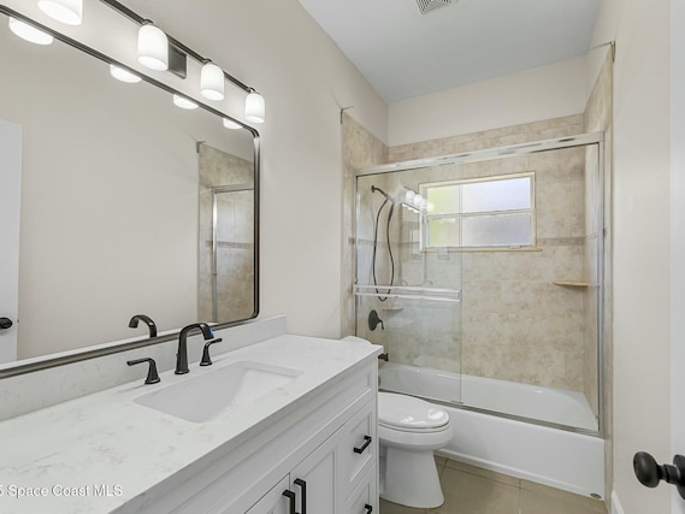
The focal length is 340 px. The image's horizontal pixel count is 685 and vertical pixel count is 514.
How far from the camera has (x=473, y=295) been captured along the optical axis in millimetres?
2859

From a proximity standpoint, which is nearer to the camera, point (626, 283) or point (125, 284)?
point (125, 284)

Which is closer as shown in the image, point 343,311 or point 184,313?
point 184,313

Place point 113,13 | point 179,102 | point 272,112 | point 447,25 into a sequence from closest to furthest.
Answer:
point 113,13 < point 179,102 < point 272,112 < point 447,25

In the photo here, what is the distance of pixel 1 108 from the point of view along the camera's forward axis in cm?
85

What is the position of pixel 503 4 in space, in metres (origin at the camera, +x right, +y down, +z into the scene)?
(0.94, -1.47, 1.97)

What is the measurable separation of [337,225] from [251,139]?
36.8 inches

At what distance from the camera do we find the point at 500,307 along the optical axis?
9.10 feet

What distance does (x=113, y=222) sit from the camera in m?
1.08

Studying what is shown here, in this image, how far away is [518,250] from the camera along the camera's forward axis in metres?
2.72

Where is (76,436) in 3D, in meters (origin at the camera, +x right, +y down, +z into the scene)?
(-0.56, 0.38, 0.72)

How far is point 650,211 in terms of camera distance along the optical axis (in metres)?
1.17

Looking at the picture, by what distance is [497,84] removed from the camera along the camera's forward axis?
280cm

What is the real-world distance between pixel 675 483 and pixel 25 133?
1591 mm

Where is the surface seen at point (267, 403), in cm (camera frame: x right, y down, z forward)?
(-19, 38, 88)

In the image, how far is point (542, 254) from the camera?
8.69 ft

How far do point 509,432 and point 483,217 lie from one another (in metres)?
1.64

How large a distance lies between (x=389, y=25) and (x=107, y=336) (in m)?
2.29

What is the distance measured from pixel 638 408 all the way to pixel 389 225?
5.78 ft

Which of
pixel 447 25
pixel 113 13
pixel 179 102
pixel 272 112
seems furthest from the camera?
pixel 447 25

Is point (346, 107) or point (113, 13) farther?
point (346, 107)

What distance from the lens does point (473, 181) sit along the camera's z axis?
2.90m

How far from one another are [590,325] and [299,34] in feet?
8.43
